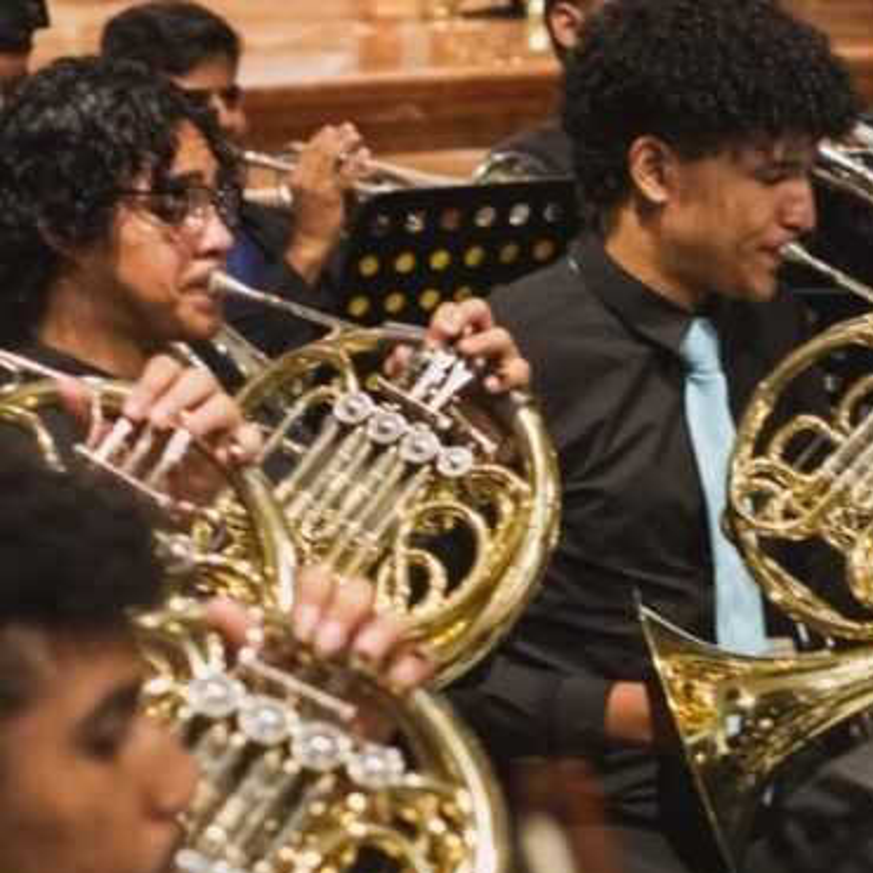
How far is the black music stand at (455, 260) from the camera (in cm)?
757.8
